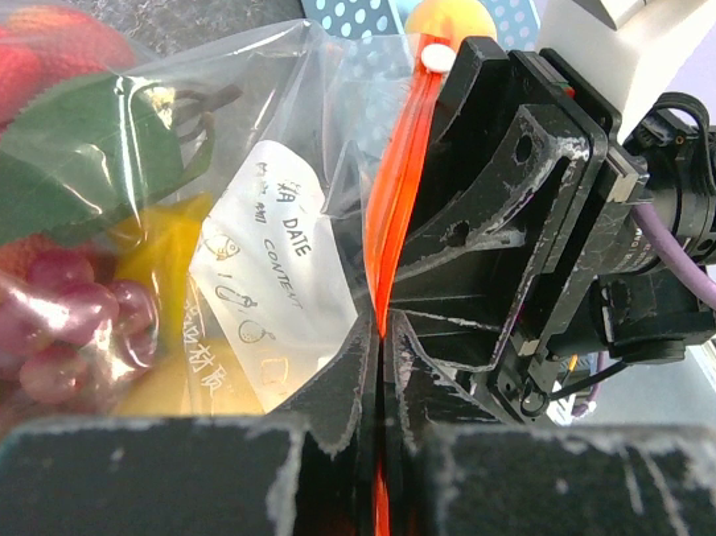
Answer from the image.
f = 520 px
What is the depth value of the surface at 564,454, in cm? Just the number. 3.2
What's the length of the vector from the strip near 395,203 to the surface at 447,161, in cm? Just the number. 5.3
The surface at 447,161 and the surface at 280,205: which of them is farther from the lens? surface at 447,161
